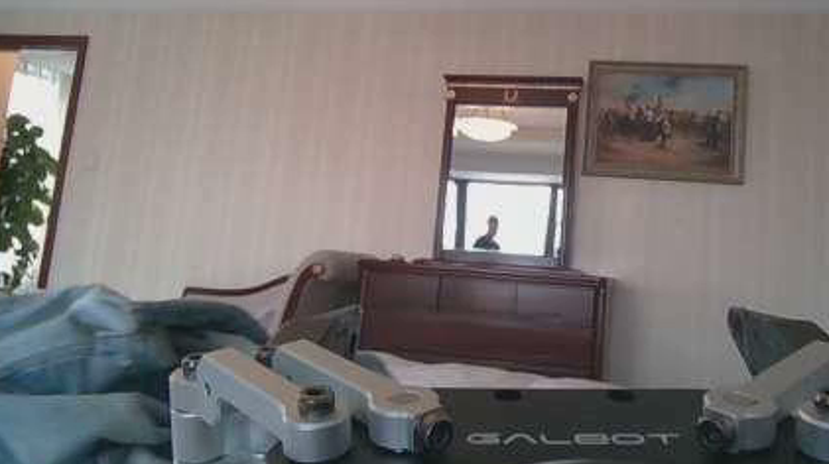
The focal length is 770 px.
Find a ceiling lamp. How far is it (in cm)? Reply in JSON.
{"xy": [485, 128], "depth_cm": 408.5}
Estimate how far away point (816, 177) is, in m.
3.761
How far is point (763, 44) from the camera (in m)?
3.919
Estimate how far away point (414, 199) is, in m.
4.125
